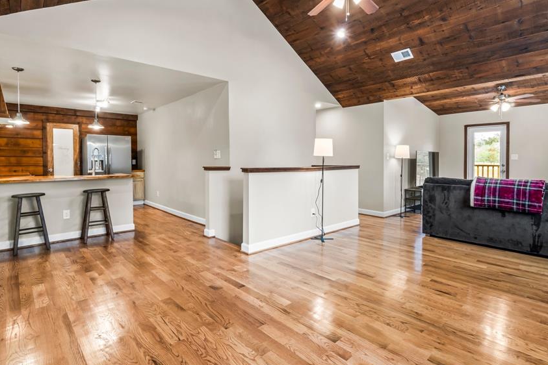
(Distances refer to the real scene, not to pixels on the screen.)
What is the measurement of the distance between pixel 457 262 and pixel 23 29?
17.5ft

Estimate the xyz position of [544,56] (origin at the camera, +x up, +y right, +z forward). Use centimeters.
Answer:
(173, 369, 378)

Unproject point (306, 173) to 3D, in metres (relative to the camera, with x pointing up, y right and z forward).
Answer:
(0.15, 0.49, 4.34)

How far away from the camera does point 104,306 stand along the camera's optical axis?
2.53 metres

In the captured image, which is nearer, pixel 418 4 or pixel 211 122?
pixel 418 4

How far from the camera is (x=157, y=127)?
7191 millimetres

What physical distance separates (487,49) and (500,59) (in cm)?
28

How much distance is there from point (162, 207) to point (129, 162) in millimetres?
1758

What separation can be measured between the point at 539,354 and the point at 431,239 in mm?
2632

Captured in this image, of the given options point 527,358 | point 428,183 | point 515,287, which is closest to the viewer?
point 527,358

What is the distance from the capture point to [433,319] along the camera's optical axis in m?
2.20

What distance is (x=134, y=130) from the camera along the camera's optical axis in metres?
8.29

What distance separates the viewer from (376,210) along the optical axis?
6217 mm

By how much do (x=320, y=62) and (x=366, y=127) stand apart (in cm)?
177

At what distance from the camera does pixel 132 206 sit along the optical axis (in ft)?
16.6

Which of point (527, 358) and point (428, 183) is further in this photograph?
point (428, 183)

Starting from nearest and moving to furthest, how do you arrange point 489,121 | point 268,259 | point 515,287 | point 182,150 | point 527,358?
point 527,358 → point 515,287 → point 268,259 → point 182,150 → point 489,121

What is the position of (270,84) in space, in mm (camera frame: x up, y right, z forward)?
(1715, -60, 5119)

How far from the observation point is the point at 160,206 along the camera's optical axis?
709cm

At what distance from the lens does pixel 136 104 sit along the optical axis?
6.72m

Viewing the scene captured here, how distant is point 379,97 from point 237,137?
310cm

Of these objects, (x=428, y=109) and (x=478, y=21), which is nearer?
(x=478, y=21)

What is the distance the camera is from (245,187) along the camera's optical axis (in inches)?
149
